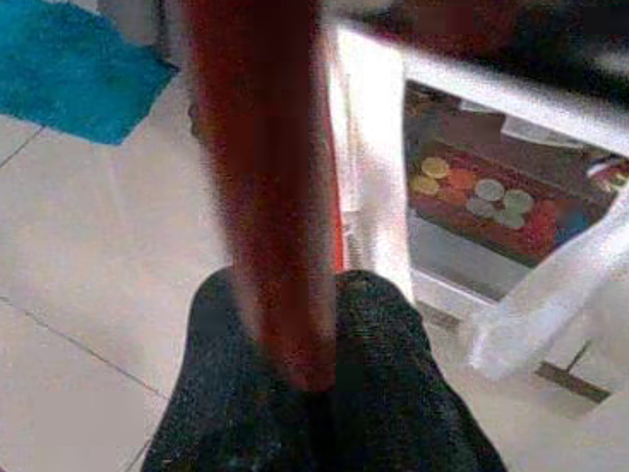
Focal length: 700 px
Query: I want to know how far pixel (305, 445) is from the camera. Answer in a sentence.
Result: Looking through the camera, pixel (305, 445) is about 64 millimeters away.
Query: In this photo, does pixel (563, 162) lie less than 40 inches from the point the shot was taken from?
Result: yes
